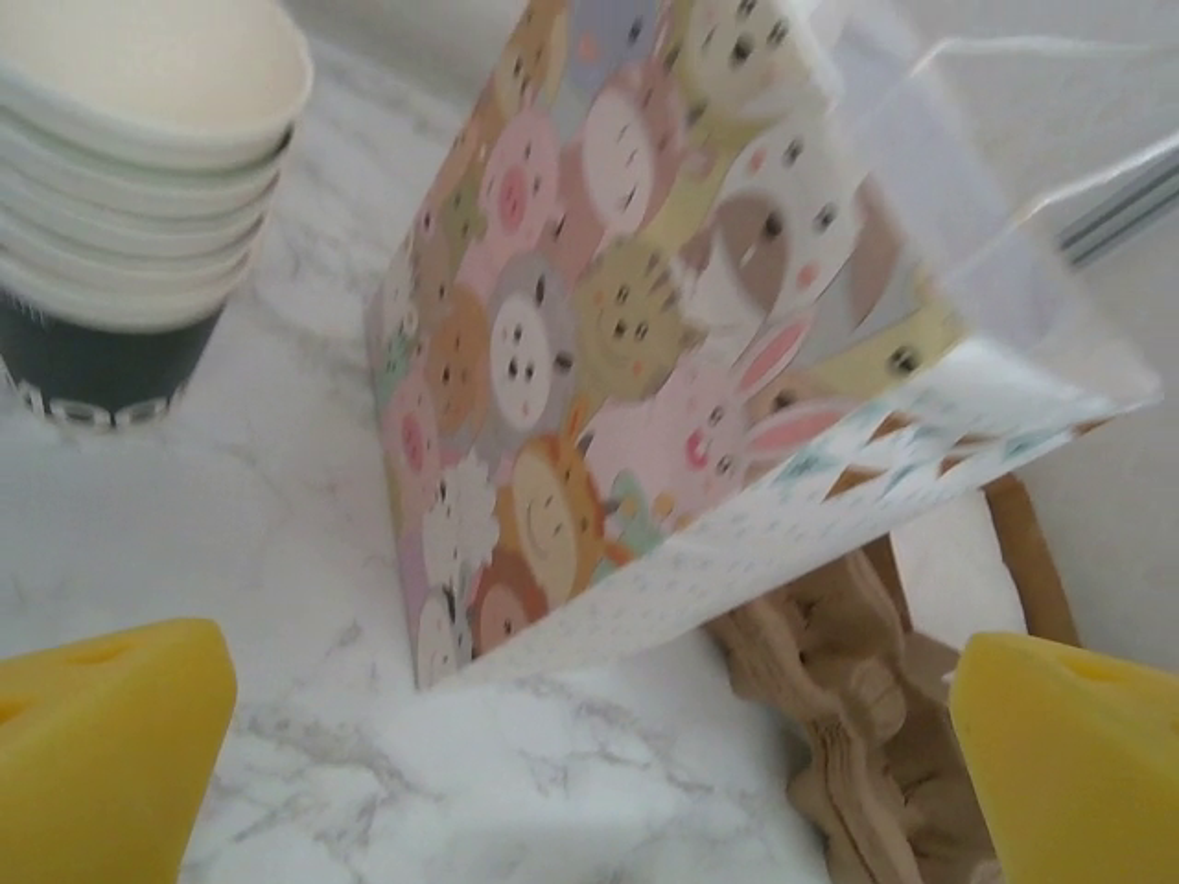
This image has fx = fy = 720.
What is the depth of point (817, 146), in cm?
16.0
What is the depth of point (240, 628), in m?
0.292
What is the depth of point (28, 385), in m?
0.264
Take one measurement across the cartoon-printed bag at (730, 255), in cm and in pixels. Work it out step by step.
True size ≈ 27.9 cm
Edge pixels: (382, 430), (964, 139)
Size in the image = √((964 - 382)² + (430 - 139)²) = 651 px
